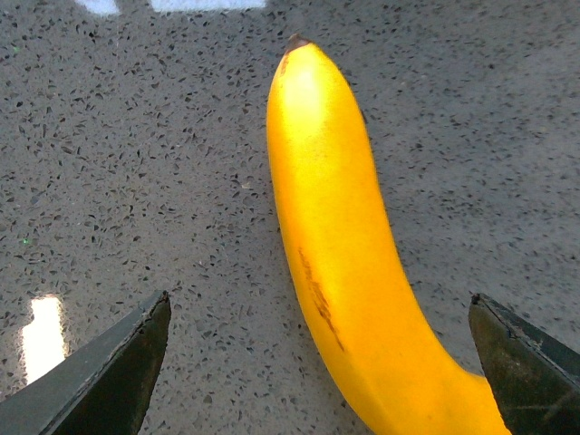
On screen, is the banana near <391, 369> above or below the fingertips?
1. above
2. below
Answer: 2
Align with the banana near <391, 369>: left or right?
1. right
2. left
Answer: 1
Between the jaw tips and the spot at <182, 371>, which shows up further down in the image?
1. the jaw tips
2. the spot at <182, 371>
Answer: 2
